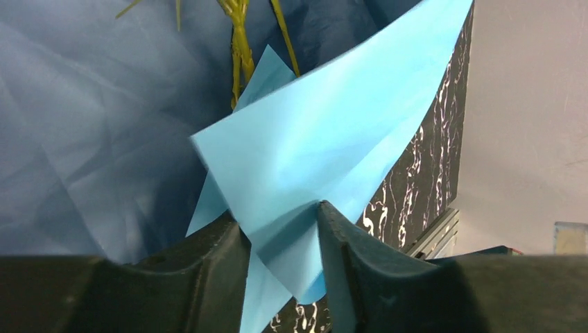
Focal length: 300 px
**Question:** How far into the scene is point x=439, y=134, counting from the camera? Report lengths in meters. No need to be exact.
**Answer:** 0.54

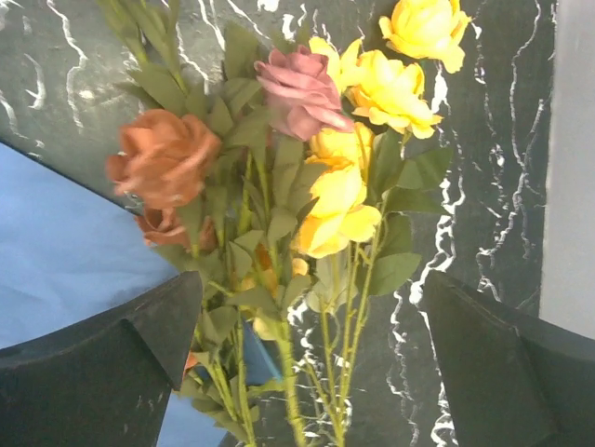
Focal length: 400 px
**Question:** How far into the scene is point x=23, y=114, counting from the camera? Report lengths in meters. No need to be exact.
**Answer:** 0.23

